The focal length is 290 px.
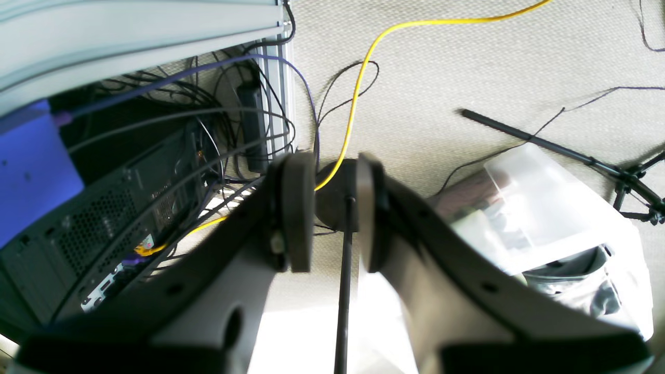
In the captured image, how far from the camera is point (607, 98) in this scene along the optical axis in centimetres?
57.7

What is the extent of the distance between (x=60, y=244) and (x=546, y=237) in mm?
696

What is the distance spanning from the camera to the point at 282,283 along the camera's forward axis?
0.965 meters

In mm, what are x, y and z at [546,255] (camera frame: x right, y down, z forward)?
(338, 108, 449)

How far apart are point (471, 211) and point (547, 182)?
0.146 metres

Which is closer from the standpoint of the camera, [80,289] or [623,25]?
[80,289]

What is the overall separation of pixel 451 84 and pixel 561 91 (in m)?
0.223

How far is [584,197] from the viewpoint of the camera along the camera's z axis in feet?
1.557

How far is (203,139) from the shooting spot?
0.638m

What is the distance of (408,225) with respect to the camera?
79 mm

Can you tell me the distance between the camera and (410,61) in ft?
1.872

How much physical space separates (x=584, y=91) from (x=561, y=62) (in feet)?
0.281

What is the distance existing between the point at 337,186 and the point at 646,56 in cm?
66.4

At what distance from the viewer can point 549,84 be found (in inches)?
22.54

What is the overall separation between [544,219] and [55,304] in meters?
0.726

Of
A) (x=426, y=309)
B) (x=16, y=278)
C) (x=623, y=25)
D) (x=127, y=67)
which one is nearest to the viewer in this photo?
(x=426, y=309)

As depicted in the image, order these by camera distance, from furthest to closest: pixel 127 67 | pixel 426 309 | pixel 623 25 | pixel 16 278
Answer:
pixel 623 25 > pixel 16 278 > pixel 127 67 > pixel 426 309

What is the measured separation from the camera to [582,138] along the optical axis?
625 mm

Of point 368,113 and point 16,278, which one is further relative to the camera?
point 368,113

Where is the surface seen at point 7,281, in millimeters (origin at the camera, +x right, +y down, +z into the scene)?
(-342, 99, 292)

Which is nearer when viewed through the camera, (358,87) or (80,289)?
(80,289)

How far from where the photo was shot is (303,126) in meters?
0.658

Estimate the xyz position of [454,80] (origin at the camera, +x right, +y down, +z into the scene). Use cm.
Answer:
(24.9, -21.9, 58.3)
